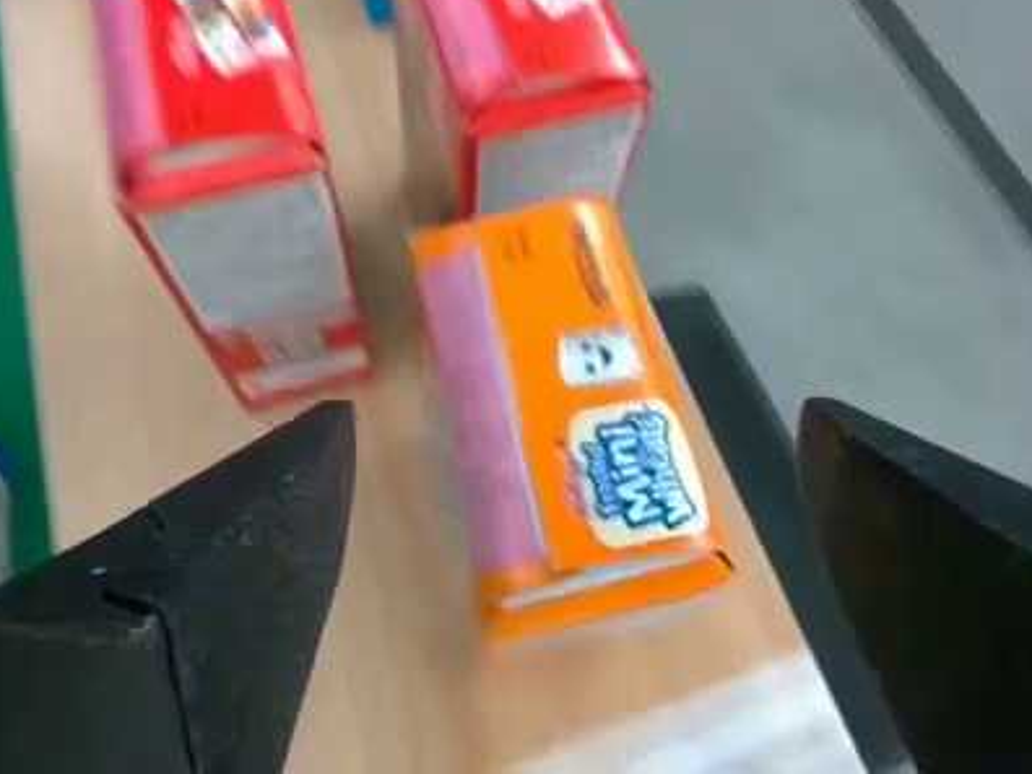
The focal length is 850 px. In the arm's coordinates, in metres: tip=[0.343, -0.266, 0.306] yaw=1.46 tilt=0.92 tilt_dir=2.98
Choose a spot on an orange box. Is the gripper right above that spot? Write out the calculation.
Orange box: pixel (570, 424)
Spot straight below the gripper: (573, 502)
Gap right in the picture ≈ 0.000 m
Gap up in the picture ≈ 0.012 m
Picture right, in the arm's axes = (cos(yaw), sin(yaw)) = (cos(1.46), sin(1.46)) = (0.111, 0.994)
Picture up, in the arm's axes = (-sin(yaw), cos(yaw)) = (-0.994, 0.111)
Move = gap right × picture right + gap up × picture up = 0.000 × (0.111, 0.994) + 0.012 × (-0.994, 0.111) = (-0.012, 0.001) m
Goal = tip + move = (0.343, -0.266) + (-0.012, 0.001) = (0.331, -0.265) m
Length of the move = √((-0.012)² + 0.001²) = 0.012 m
Lined up (within 0.02 m)? 0.012 < 0.02, so yes
